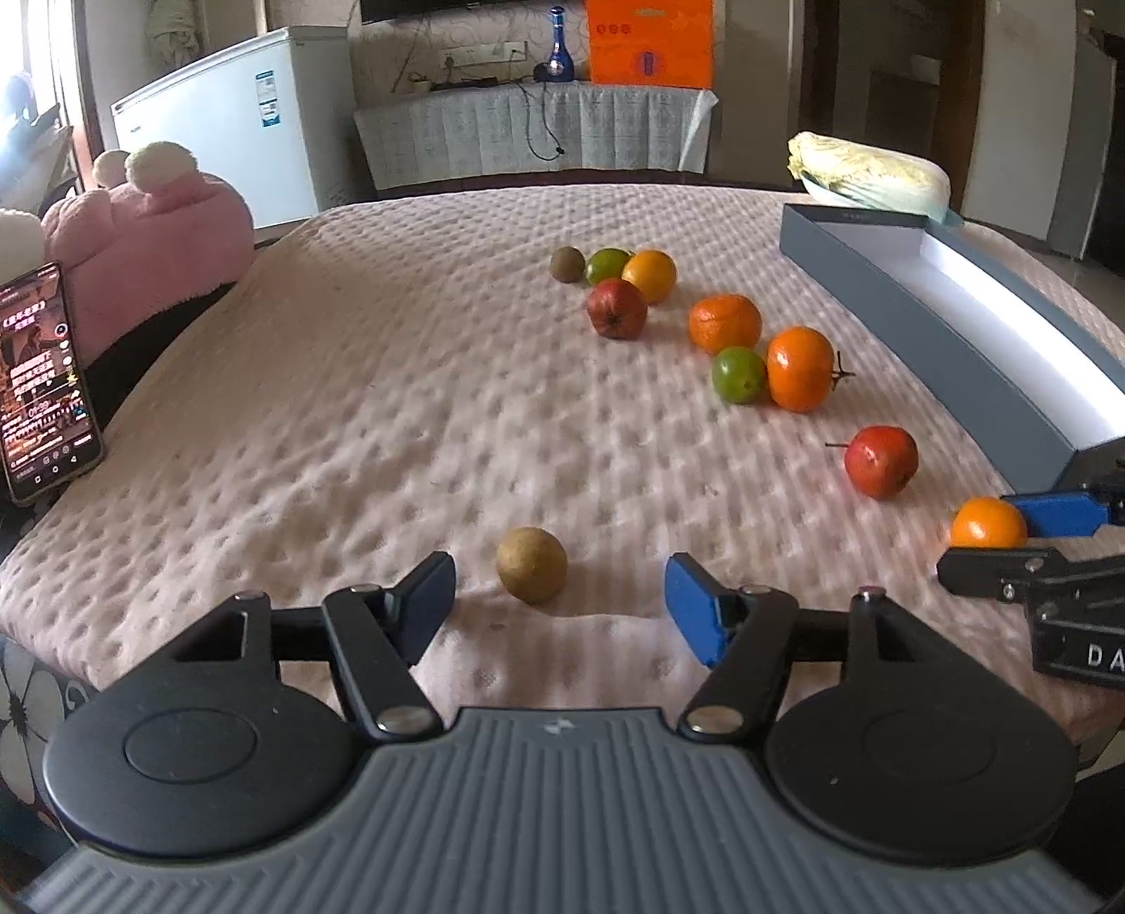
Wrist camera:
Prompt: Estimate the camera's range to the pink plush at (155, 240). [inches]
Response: 11.1 inches

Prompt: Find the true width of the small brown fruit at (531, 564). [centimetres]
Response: 2.3 centimetres

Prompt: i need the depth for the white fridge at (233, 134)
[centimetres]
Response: 126.4 centimetres

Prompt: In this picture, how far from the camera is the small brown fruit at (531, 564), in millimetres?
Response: 160 millimetres

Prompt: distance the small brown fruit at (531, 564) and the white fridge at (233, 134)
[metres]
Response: 1.871 metres

